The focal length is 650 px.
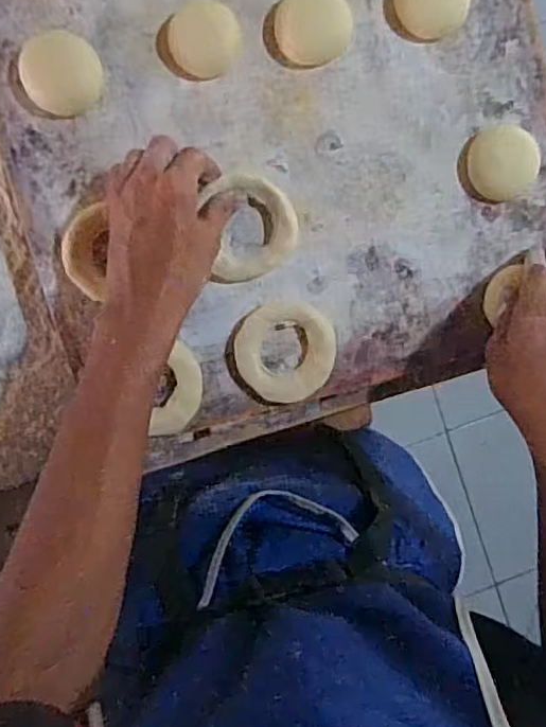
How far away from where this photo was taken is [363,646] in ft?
1.143

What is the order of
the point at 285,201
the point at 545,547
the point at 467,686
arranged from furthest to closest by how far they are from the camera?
1. the point at 285,201
2. the point at 545,547
3. the point at 467,686

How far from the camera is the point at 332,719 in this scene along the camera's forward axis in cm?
29.4

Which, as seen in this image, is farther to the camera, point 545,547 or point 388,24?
point 388,24

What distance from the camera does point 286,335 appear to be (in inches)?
20.16

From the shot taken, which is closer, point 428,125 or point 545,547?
point 545,547

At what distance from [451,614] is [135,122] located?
0.411m

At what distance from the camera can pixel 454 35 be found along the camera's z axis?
1.683ft

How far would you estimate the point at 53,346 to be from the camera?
1.736 feet

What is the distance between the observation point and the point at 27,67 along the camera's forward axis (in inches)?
19.02

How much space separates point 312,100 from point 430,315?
189 millimetres

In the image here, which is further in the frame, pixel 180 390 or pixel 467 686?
pixel 180 390

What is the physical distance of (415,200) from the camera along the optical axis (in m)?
0.517

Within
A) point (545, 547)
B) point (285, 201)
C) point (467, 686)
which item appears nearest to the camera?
point (467, 686)

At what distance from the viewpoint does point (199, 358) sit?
50.5 centimetres

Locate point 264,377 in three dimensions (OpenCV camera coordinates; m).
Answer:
(-0.006, 0.011, 0.499)

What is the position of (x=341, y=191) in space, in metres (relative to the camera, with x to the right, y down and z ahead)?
(0.054, -0.134, 0.514)

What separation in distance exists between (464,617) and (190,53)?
1.433 feet

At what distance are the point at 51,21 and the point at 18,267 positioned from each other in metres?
0.180

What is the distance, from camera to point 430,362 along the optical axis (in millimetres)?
528

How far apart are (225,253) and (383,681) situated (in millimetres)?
312

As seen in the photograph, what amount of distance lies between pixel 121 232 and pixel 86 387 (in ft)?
0.344

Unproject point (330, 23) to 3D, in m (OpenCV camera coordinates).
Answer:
(0.044, -0.256, 0.505)
